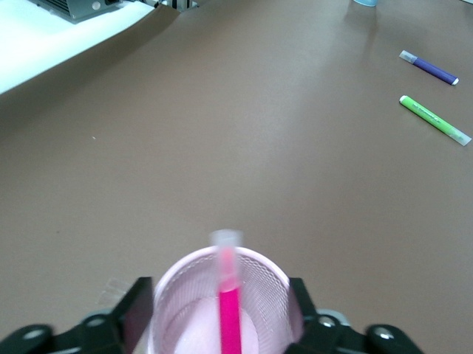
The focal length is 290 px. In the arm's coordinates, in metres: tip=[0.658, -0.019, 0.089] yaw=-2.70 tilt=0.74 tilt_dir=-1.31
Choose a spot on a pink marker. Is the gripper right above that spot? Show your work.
Pink marker: pixel (230, 313)
Where the gripper would land: (219, 292)
Error right in the image ≈ 0.008 m
Error up in the image ≈ -0.011 m
Image right, in the arm's axes = (cos(yaw), sin(yaw)) = (cos(-2.70), sin(-2.70)) = (-0.904, -0.427)
Image up, in the arm's axes = (-sin(yaw), cos(yaw)) = (0.427, -0.904)
Move = error right × image right + error up × image up = 0.008 × (-0.904, -0.427) + (-0.011) × (0.427, -0.904) = (-0.012, 0.007) m
Goal = tip + move = (0.658, -0.019) + (-0.012, 0.007) = (0.646, -0.012) m
Distance to move = √((-0.012)² + 0.007²) = 0.014 m
Lined up (within 0.02 m)? 0.014 < 0.02, so yes
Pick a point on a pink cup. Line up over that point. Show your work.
Pink cup: pixel (262, 277)
Where the gripper would land: (219, 292)
Error right in the image ≈ 0.030 m
Error up in the image ≈ 0.015 m
Image right, in the arm's axes = (cos(yaw), sin(yaw)) = (cos(-2.70), sin(-2.70)) = (-0.904, -0.427)
Image up, in the arm's axes = (-sin(yaw), cos(yaw)) = (0.427, -0.904)
Move = error right × image right + error up × image up = 0.030 × (-0.904, -0.427) + 0.015 × (0.427, -0.904) = (-0.021, -0.026) m
Goal = tip + move = (0.658, -0.019) + (-0.021, -0.026) = (0.637, -0.045) m
Distance to move = √((-0.021)² + (-0.026)²) = 0.033 m
Lined up already (within 0.02 m)? 0.033 ≥ 0.02, so no
